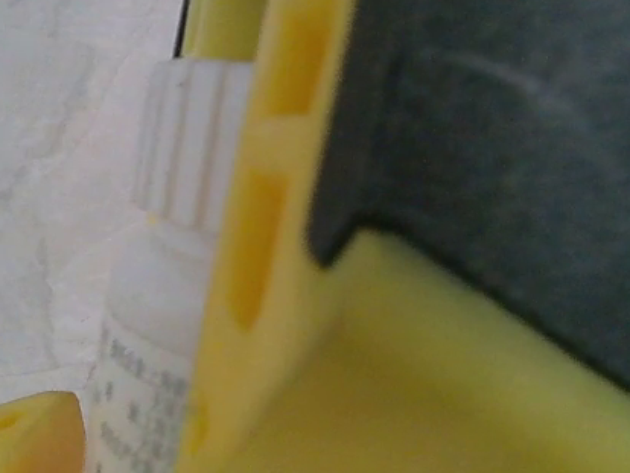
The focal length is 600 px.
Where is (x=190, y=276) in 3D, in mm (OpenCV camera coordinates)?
(-11, 4, 55)

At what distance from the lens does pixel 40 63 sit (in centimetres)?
33.2

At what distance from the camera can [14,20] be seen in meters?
0.34

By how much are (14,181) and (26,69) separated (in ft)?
0.26

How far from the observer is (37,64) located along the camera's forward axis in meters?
0.33

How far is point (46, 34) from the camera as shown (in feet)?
1.13

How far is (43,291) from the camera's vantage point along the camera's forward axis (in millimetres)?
271

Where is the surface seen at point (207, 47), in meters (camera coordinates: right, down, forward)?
(-0.015, -0.026, 0.081)

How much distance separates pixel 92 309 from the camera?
277 millimetres

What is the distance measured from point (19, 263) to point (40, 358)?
47mm

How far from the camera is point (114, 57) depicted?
35.9 centimetres

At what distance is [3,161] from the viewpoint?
0.964 feet

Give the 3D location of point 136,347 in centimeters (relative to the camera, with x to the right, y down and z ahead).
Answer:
(-1.7, 1.0, 5.6)

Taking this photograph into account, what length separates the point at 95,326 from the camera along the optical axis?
27.5cm
